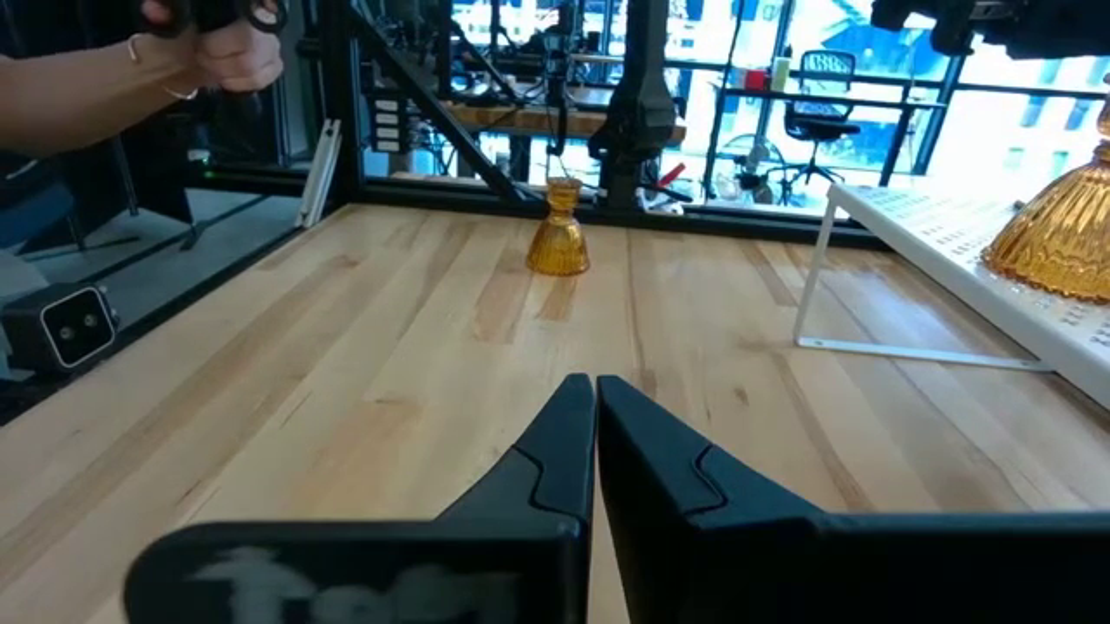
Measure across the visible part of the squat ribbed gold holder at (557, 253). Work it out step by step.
Physical size ≈ 9.7 cm
Edges: (558, 179), (558, 274)
Size in pixels = 274 - 179 = 95 px
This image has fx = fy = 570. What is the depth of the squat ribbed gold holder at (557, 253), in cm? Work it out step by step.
Distance from the camera = focal length × physical size / size in pixels = 570 × 9.7 / 95 = 58.2 cm
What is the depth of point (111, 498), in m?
0.284
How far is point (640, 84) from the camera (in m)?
0.655
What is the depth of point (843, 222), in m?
0.755
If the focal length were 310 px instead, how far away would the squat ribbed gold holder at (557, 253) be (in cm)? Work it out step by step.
Distance from the camera = focal length × physical size / size in pixels = 310 × 9.7 / 95 = 31.7 cm
